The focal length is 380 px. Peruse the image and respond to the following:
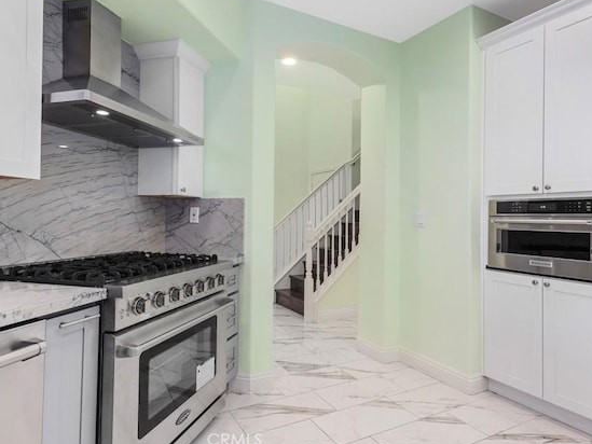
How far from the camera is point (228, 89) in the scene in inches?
110

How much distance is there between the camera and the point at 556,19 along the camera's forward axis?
2360 millimetres

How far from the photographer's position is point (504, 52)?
8.72 ft

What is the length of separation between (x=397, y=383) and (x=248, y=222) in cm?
165

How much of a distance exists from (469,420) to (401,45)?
117 inches

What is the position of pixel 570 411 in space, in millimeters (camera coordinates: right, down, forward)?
(1613, 1110, 2274)

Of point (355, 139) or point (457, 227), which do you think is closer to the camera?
point (457, 227)

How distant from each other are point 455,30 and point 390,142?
3.15 ft

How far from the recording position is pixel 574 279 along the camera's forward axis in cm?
228

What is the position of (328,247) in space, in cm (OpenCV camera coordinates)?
(46, 36, 549)

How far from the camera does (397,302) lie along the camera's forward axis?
3407mm

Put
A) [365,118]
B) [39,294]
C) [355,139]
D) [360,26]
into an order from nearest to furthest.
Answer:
[39,294], [360,26], [365,118], [355,139]

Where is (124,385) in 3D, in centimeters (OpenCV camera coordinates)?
(-68, 65, 152)

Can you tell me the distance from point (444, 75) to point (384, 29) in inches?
25.3

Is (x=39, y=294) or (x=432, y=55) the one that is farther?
(x=432, y=55)

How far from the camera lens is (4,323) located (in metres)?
1.13

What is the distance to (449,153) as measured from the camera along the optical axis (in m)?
2.92

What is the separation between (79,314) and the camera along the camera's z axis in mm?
1408

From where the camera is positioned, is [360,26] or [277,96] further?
[277,96]

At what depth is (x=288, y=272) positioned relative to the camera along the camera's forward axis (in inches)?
216

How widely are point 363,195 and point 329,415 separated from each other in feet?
6.51

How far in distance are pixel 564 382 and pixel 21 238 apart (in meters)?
3.10

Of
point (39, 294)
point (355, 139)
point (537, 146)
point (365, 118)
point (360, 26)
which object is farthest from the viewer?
point (355, 139)
